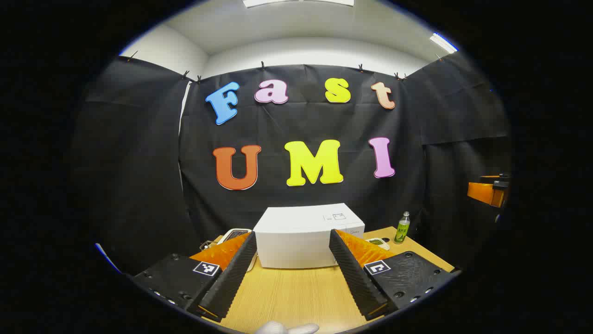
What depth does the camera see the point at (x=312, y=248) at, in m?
Its depth is about 0.454 meters.
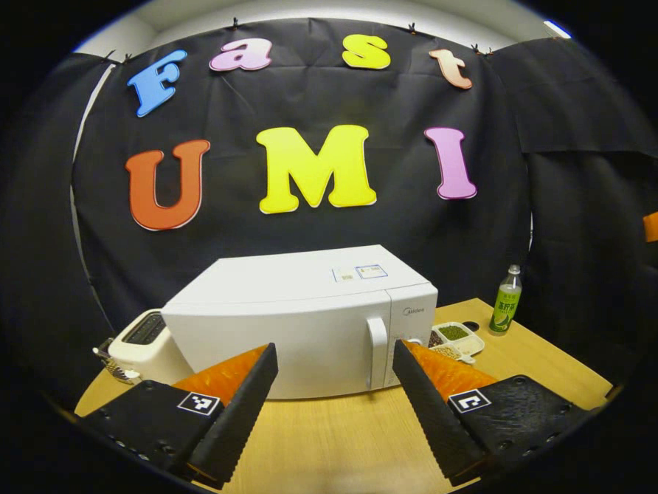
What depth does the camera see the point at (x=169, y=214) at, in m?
Its depth is about 0.565 meters.
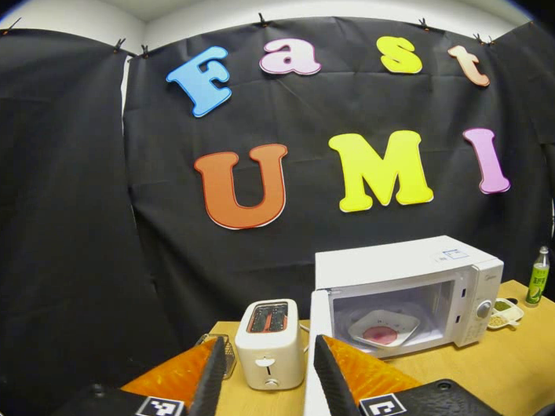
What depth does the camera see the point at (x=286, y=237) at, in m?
Its depth is about 0.771 meters.
